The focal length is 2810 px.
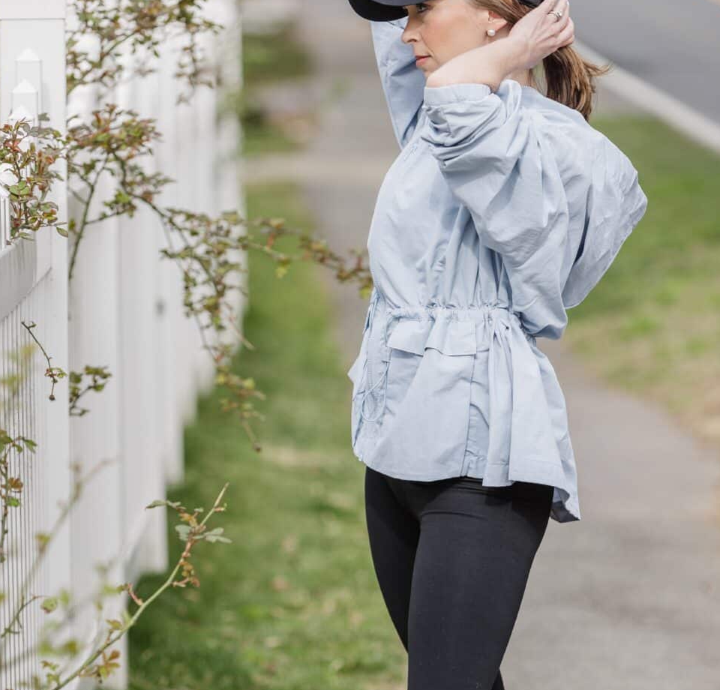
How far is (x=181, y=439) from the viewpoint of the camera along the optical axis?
38.4ft

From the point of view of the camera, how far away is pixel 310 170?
95.4 ft

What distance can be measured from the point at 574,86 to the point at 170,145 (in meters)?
5.69

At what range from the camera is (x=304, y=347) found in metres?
16.7

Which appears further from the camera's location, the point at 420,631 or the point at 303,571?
the point at 303,571

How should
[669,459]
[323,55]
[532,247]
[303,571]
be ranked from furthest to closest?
[323,55] → [669,459] → [303,571] → [532,247]

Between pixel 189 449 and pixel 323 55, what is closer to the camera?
pixel 189 449

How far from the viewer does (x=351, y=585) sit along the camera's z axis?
387 inches

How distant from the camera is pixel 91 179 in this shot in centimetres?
713

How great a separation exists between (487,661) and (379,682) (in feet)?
11.2

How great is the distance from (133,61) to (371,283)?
1967 millimetres

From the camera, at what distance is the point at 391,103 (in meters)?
5.64

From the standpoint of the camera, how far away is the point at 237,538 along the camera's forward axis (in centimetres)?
1057

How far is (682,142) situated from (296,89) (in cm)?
1129

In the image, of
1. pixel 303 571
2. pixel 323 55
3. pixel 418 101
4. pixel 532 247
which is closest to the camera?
pixel 532 247

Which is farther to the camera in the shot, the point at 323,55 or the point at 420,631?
the point at 323,55

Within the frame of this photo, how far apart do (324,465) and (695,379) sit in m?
2.72

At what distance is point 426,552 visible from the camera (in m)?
4.87

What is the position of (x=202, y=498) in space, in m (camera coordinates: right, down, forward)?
(-0.63, 0.61, 11.17)

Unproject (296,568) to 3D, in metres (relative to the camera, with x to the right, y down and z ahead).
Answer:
(-0.23, 0.81, 10.14)

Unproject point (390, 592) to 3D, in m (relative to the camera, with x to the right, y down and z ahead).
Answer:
(0.06, 0.47, 5.35)

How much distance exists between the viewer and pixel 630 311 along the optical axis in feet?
57.6

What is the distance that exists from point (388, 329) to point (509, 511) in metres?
0.40
